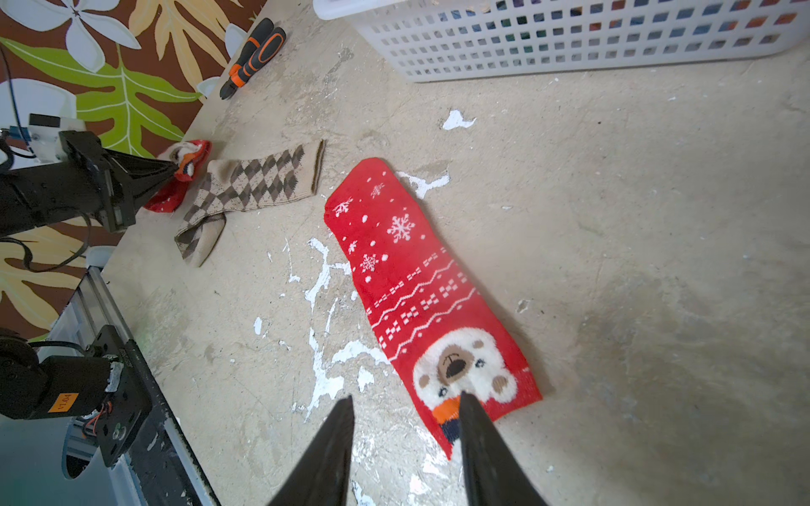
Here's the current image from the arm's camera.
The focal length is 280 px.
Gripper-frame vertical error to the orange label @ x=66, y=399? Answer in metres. 0.189m down
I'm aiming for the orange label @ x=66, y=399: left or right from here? left
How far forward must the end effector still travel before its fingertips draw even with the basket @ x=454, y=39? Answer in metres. approximately 0.205m
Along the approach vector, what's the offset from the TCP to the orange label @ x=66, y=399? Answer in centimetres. approximately 14.8cm
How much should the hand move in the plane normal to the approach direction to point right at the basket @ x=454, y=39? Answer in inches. 1.5in to the right, 5.0in up
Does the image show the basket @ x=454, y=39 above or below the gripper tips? above
